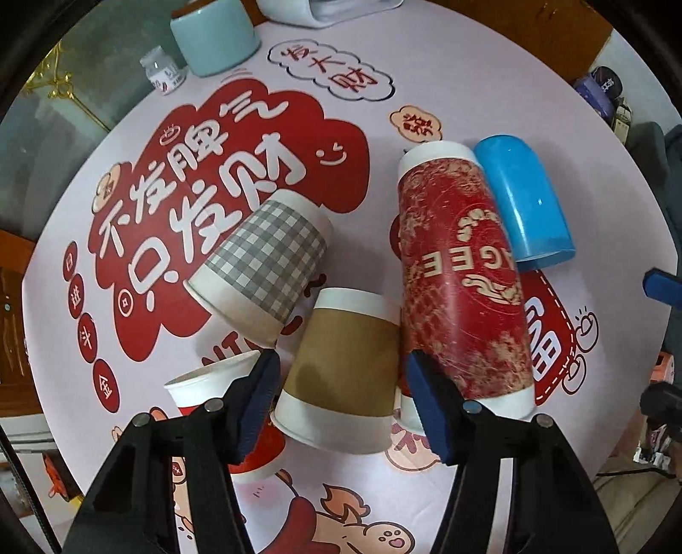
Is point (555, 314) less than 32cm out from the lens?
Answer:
yes
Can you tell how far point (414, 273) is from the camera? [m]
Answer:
0.136
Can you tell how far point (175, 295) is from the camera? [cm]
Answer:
20.3
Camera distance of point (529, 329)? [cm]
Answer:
17.7
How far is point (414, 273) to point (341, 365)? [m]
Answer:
0.061
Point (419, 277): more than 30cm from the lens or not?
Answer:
no
